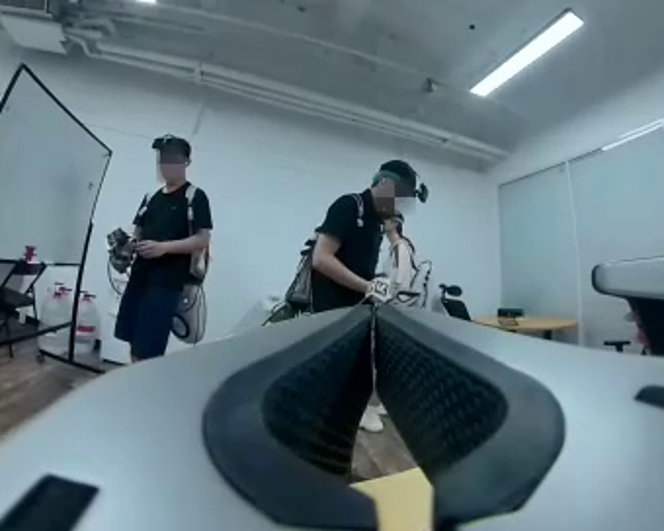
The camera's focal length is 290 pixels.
**Question:** What's the camera's distance to the spot at pixel (512, 59)? Spell it out.
**Answer:** one hundred seventy-seven centimetres

**Question:** Is it the case that the spot at pixel (227, 125) is closer to the camera than the spot at pixel (625, 163)?
**Answer:** no

**Question:** Distance of the spot at pixel (274, 172) from the lens? Spell it out.
**Answer:** three hundred twenty-three centimetres

**Question:** From this vantage point, how far off is the spot at pixel (266, 6)? Spell it out.
**Answer:** two hundred fifty-three centimetres

